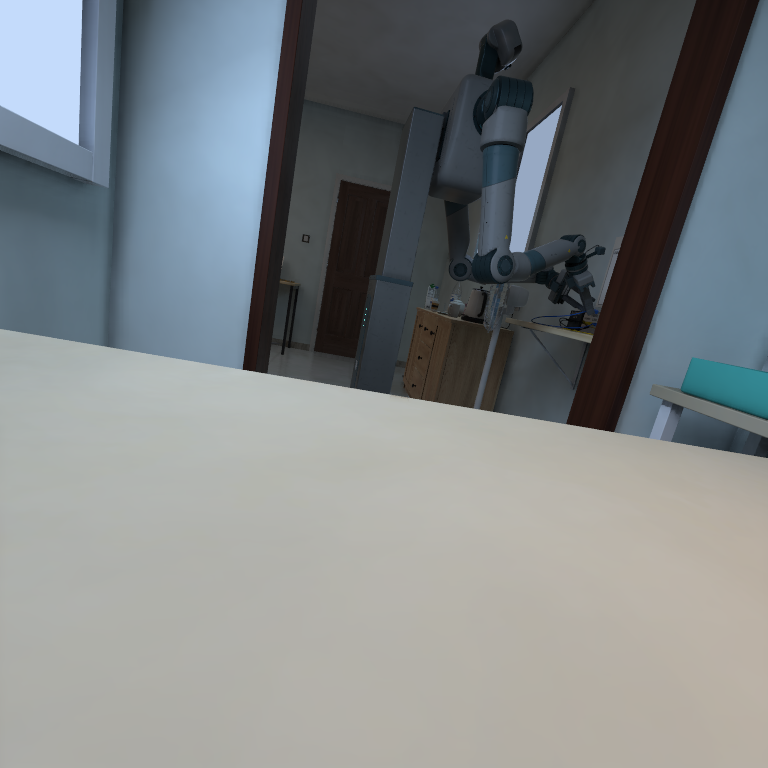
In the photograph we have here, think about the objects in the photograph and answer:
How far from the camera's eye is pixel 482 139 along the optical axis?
1.126 meters

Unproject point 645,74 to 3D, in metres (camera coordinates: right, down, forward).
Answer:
(1.122, -1.328, 1.760)

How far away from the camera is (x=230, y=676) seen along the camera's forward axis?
94mm

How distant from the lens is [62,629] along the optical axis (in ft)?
0.317

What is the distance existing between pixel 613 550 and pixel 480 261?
1112 mm

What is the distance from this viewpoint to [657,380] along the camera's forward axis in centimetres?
105.4

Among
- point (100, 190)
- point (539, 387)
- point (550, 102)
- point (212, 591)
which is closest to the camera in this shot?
point (212, 591)

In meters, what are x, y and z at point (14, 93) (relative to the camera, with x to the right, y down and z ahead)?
(-0.510, -0.401, 0.566)

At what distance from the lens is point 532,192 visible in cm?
271.1

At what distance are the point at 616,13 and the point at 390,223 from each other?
1.942m

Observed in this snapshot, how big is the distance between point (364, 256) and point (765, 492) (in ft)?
15.880

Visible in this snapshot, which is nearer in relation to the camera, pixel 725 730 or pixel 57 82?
pixel 725 730

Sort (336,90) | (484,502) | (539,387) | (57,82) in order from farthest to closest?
(336,90), (539,387), (57,82), (484,502)

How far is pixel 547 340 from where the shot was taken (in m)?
2.206

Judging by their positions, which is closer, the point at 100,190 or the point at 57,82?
the point at 57,82

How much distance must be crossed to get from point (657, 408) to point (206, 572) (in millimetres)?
1222

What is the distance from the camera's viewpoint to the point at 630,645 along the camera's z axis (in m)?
0.127

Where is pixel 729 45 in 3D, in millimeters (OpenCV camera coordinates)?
(739, -724, 877)

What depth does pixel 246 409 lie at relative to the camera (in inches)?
10.48

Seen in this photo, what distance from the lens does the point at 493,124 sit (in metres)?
1.090

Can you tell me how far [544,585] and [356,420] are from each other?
0.166 m

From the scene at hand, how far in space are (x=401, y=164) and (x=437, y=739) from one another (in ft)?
4.634

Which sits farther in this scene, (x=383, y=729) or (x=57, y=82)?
(x=57, y=82)
